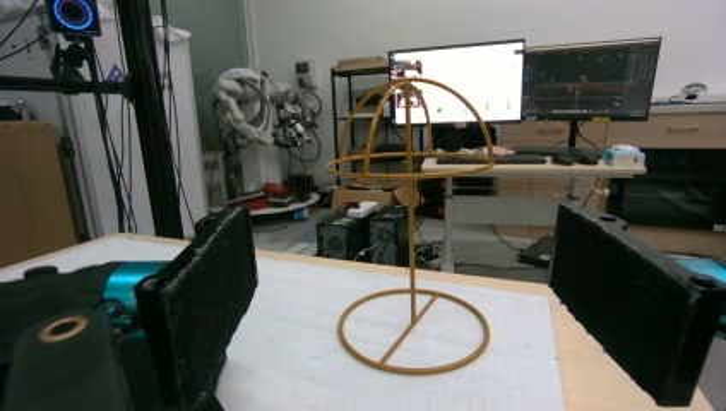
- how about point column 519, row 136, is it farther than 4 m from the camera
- Nope.
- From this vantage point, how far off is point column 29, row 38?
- About 1.34 m.
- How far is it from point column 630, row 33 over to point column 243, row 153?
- About 2.89 m.
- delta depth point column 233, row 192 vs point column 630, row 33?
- About 0.65 m.
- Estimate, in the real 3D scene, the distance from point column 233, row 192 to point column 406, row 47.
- About 1.86 m.
